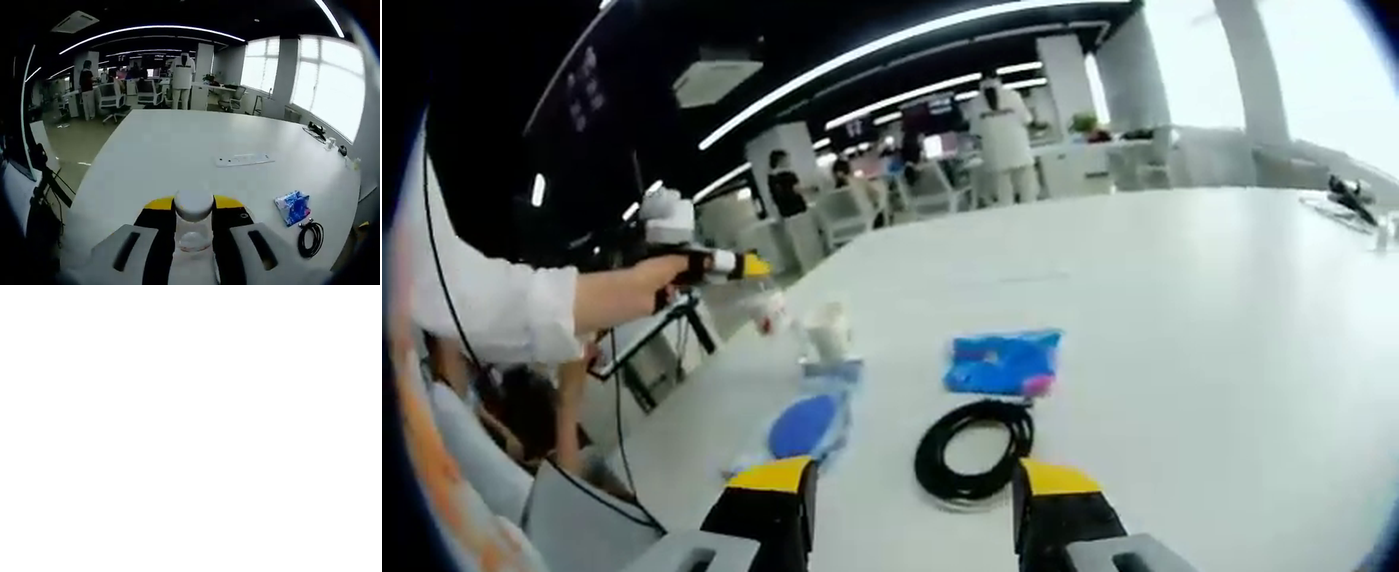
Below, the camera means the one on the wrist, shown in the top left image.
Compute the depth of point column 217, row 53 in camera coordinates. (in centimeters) 563.9 centimeters
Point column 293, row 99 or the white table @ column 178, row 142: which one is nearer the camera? the white table @ column 178, row 142
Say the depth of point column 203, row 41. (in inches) 167.6 inches
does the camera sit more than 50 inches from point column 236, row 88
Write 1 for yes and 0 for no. 1
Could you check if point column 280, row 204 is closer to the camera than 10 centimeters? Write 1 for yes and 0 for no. 0
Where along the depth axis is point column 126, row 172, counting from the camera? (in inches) 13.3 inches
